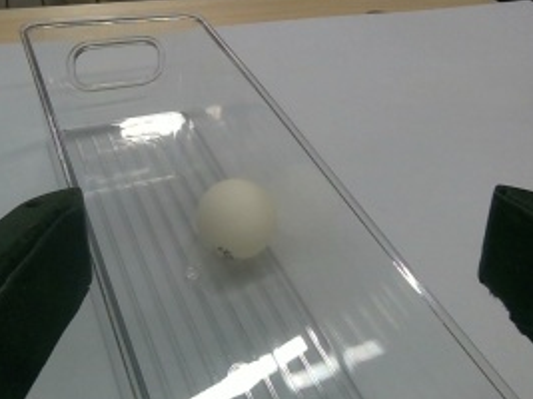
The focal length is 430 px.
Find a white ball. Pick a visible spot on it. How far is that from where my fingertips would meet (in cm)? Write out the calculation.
Where the fingertips would meet: pixel (278, 206), depth ~ 11.4 cm
White ball: pixel (236, 216), depth ~ 20.5 cm
Forward = object depth - fingertip depth = 20.5 - 11.4 = 9.1 cm
Right of the fingertips ~ -1.2 cm
Down from the fingertips ~ 1.1 cm
Straight-line distance = sqrt(forward**2 + right**2 + down**2) = sqrt(9.1**2 + (-1.2)**2 + 1.1**2) = 9.2 cm
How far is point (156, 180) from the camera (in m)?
0.260
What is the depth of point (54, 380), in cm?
17.9
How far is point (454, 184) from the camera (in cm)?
30.4
